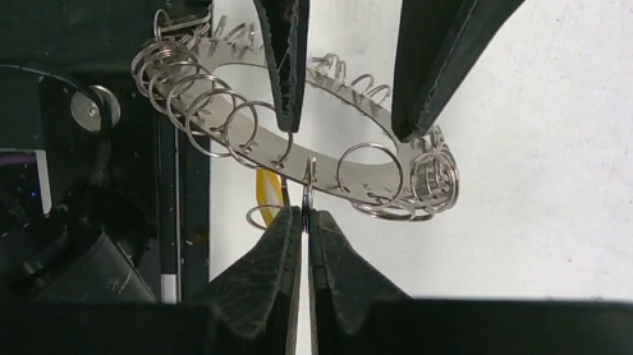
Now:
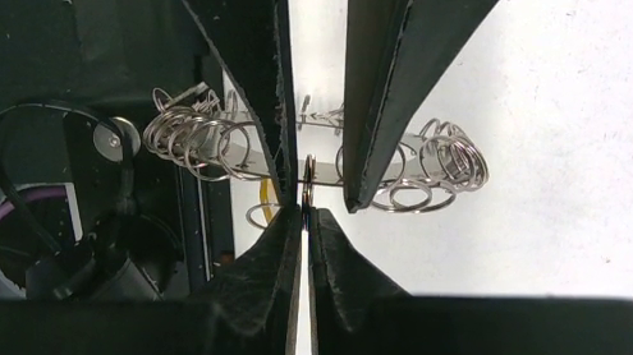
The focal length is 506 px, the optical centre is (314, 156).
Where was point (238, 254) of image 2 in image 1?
[213, 234]
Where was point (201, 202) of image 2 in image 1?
[177, 178]
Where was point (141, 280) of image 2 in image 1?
[117, 255]
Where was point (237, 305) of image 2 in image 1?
on the gripper
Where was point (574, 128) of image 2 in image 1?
[552, 131]
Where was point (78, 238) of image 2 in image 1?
[47, 208]
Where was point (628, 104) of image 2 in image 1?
[604, 111]
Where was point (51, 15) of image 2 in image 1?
out of view
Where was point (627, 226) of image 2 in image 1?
[590, 228]
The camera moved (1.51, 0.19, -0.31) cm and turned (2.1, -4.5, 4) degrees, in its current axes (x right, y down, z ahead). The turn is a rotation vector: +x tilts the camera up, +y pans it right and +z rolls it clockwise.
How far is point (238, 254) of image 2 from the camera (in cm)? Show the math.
Match in image 1: (213, 234)
Lens distortion: small
Corrected for the turn = (213, 234) rotated by (-2.1, 4.5, -4) degrees = (259, 257)
Parallax in x = 259 - 238 = 21 px
Pixels from centre = 259 - 314 = -55 px
Depth = (focal length × move right - pixels from centre × move ahead) / parallax = (506 × 1.51 - (-55) × (-0.31)) / 21 = (764.06 - 17.05) / 21 = 747.01 / 21 = 35.6 cm
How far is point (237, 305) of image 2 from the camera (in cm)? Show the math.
Match in image 1: it moves with the camera, so can't triangulate
Depth ≈ 7.7 cm
